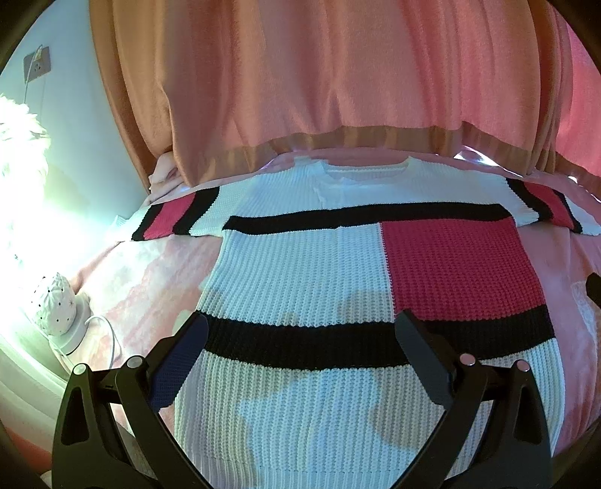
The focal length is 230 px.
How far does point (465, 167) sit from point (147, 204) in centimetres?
81.2

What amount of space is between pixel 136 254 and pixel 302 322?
0.38 m

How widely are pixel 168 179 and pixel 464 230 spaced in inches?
25.57

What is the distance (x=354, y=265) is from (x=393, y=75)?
37.1 cm

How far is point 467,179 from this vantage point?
0.36 m

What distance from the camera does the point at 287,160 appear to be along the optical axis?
19.29 inches

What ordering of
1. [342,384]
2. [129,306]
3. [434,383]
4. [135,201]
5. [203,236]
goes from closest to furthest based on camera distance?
[434,383], [342,384], [129,306], [203,236], [135,201]

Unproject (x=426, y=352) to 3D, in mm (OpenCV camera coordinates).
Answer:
(50, 42, 75)

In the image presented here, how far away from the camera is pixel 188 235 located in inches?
15.43

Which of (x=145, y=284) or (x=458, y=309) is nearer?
(x=458, y=309)

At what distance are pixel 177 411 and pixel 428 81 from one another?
640mm

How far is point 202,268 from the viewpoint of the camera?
0.33 metres

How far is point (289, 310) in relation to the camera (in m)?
0.24

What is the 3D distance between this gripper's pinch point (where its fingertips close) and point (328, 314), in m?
0.11

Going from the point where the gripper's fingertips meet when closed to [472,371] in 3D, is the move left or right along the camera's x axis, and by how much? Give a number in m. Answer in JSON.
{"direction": "right", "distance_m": 0.061}

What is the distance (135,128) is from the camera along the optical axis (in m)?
0.45

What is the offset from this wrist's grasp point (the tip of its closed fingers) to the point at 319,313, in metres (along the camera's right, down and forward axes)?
(0.021, 0.035, 0.099)

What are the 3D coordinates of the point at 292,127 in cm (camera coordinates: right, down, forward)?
(-1.5, -24.4, 43.6)

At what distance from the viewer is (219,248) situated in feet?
1.15

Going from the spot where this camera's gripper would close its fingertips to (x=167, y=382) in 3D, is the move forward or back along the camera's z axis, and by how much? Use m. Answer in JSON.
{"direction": "back", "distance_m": 0.064}

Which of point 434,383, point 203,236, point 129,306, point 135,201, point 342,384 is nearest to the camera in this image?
point 434,383

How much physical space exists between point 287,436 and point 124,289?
1.165 ft

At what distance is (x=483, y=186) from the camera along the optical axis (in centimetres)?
34.2

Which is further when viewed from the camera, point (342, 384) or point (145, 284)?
point (145, 284)

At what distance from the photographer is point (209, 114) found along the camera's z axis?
1.351ft

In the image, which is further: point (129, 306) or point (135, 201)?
point (135, 201)

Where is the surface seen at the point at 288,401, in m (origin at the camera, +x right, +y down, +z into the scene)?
(-0.009, 0.135, 0.168)
